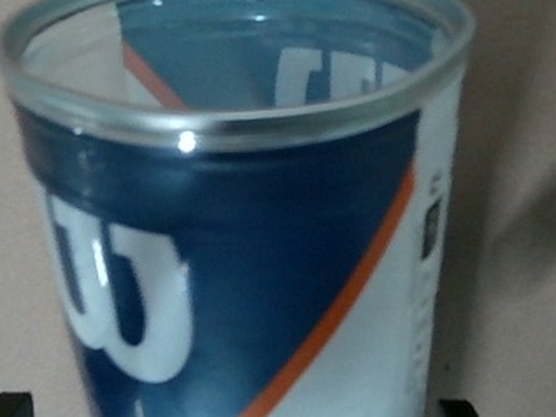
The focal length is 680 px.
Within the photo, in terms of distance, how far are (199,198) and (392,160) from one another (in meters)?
0.03

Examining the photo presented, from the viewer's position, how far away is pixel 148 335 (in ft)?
0.34

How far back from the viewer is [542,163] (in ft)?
0.49

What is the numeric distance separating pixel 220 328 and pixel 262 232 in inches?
0.69

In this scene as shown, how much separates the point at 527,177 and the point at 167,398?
0.09 meters

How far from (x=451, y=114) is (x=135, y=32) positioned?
6.3 centimetres

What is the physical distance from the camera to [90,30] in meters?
0.13

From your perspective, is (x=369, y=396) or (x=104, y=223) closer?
(x=104, y=223)

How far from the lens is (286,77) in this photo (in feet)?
0.46

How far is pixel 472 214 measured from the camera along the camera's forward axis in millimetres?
161

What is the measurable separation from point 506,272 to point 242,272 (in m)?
0.10

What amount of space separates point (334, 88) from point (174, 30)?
3.4 cm

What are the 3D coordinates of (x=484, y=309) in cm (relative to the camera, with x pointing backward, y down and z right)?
(-17.6, 2.6, 5.3)

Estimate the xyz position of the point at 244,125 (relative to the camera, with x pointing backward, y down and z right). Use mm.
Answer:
(-83, -10, -4)

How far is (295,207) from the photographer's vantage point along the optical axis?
0.09 meters

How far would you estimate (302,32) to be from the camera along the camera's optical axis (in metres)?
0.14

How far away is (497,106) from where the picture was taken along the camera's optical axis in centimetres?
14.6

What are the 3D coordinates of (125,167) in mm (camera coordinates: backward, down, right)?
(-89, -5, -20)

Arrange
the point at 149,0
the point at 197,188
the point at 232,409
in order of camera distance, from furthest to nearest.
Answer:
1. the point at 149,0
2. the point at 232,409
3. the point at 197,188

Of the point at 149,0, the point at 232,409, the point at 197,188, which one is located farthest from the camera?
the point at 149,0

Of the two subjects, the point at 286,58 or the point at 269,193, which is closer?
the point at 269,193

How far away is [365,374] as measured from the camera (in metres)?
0.11

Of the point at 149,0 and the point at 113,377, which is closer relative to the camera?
the point at 113,377
